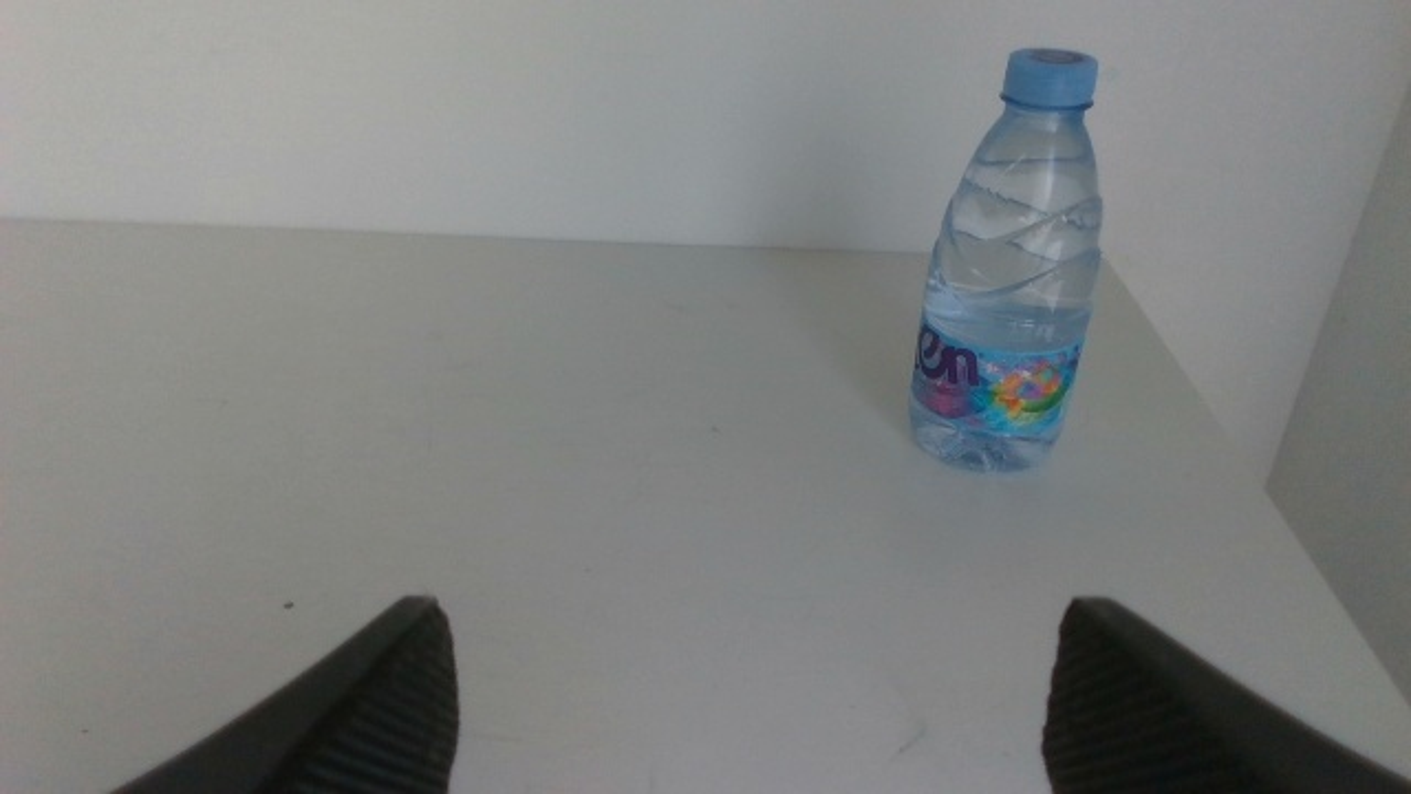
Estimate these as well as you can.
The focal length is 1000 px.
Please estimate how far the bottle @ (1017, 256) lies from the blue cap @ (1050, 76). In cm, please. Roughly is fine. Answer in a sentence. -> The straight-line distance between the bottle @ (1017, 256) and the blue cap @ (1050, 76) is 7cm.
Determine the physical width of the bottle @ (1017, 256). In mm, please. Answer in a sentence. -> The true width of the bottle @ (1017, 256) is 62mm.
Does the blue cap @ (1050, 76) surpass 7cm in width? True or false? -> false
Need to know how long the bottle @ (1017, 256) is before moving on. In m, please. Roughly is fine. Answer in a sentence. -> End to end, the bottle @ (1017, 256) spans about 0.17m.
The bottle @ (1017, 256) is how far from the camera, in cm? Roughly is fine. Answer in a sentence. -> The distance from the camera to the bottle @ (1017, 256) is 38cm.
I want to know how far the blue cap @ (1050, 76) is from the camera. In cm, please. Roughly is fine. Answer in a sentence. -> The camera is separated from the blue cap @ (1050, 76) by 34cm.
